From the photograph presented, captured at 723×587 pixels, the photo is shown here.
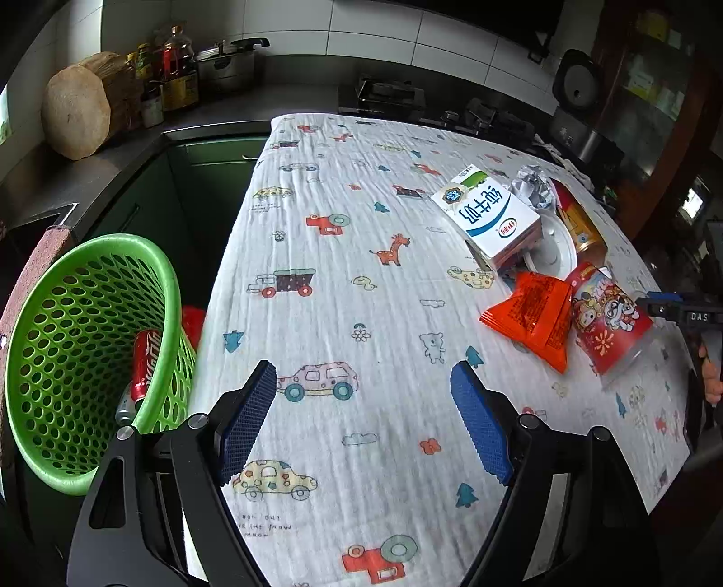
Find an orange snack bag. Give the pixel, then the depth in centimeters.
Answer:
(533, 316), 20.1 centimeters

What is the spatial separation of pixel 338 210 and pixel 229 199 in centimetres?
52.0

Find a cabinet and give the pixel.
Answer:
[655,100]

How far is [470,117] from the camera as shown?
2.599 ft

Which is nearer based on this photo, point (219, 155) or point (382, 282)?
point (382, 282)

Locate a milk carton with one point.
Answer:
(488, 217)

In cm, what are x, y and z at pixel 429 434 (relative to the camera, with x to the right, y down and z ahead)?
(4.4, 9.4, 16.4)

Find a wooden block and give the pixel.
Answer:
(77, 113)

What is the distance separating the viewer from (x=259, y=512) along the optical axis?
4.62 inches

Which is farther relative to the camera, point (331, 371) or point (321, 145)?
point (321, 145)

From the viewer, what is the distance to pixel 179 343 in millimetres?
165

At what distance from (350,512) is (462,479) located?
7.6 cm

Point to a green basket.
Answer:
(86, 343)

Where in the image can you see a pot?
(231, 59)

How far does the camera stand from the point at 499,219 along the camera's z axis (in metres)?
0.228

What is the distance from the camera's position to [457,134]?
0.556m

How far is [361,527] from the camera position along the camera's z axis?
0.121m

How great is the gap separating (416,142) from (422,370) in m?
0.441

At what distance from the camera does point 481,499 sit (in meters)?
0.136

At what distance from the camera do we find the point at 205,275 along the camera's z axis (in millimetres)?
844

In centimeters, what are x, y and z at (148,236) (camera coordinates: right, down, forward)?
(-49.5, -12.7, 49.0)

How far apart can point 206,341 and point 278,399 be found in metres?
0.071

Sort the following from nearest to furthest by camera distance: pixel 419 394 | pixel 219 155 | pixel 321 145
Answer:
pixel 419 394 < pixel 321 145 < pixel 219 155
